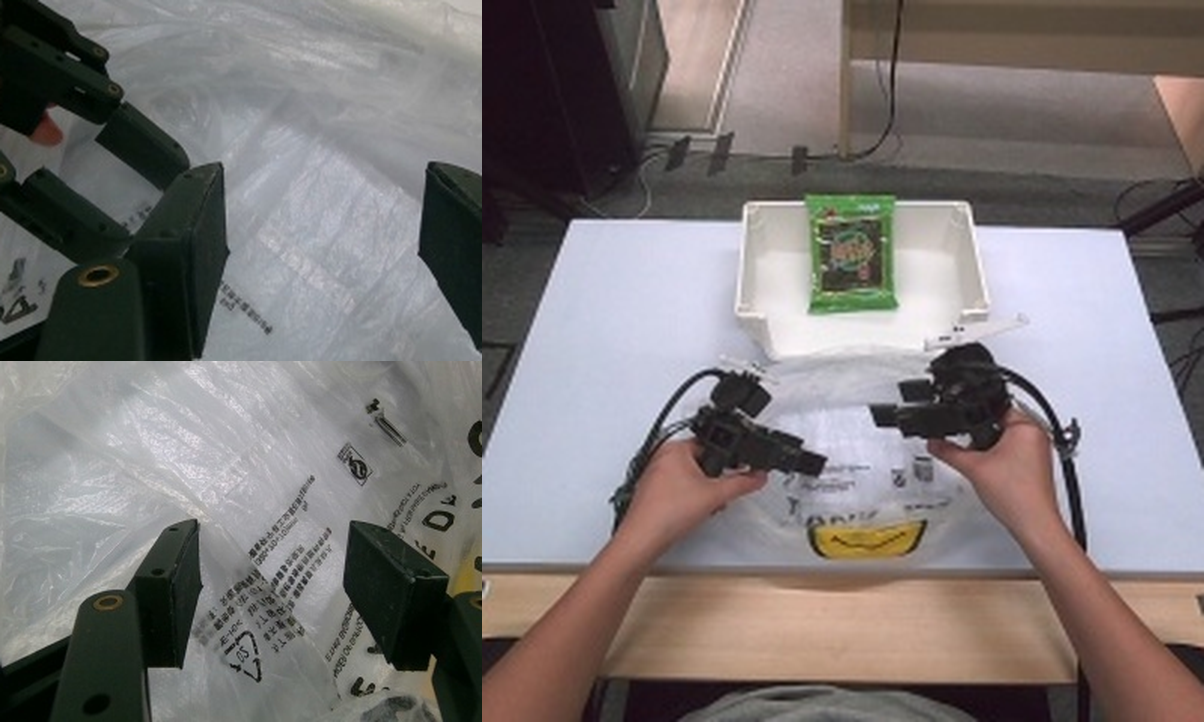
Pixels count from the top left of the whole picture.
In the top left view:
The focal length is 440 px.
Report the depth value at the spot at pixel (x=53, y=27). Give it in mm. 195 mm.
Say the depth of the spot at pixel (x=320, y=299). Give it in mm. 171 mm.
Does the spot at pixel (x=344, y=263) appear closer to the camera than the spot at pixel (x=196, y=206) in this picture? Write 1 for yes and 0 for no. 0
